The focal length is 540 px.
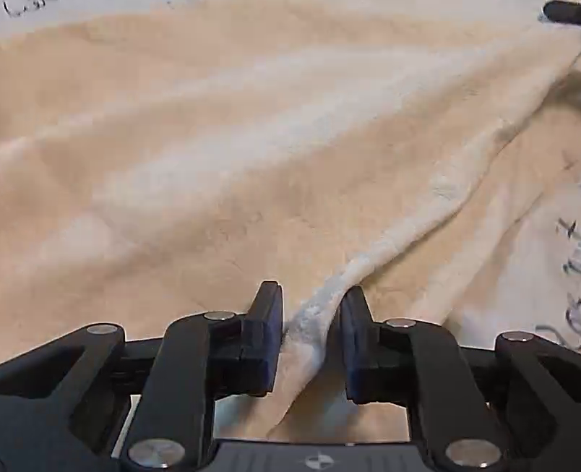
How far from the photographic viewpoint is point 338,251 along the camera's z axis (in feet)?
0.55

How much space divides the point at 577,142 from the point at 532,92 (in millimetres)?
42

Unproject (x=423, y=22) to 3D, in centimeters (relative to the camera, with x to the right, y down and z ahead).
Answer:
(8.9, -14.2, 33.1)

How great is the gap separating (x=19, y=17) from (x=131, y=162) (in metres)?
0.14

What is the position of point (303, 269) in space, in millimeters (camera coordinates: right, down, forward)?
(4, 10, 160)

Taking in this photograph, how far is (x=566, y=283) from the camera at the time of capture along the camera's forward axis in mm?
186

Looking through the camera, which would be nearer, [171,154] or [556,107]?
[171,154]

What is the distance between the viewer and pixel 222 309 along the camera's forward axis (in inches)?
5.79

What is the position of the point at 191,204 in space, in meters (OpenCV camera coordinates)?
(-0.031, -0.009, 0.164)

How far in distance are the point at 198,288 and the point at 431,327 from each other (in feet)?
0.23

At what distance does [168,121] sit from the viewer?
18.7 centimetres

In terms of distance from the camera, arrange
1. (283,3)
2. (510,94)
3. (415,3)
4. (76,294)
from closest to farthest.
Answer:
1. (76,294)
2. (510,94)
3. (283,3)
4. (415,3)

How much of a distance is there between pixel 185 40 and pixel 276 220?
12.7 centimetres

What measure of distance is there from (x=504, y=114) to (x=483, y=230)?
0.08m

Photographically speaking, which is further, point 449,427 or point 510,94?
point 510,94

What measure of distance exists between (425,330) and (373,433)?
0.04 meters

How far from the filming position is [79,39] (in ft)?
0.74

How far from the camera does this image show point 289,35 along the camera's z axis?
0.28 metres

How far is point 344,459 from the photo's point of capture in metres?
0.07

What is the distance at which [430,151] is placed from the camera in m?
0.22

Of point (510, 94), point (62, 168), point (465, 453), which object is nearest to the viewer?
point (465, 453)

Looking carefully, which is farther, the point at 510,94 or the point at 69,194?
the point at 510,94

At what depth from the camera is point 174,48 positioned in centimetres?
23.9
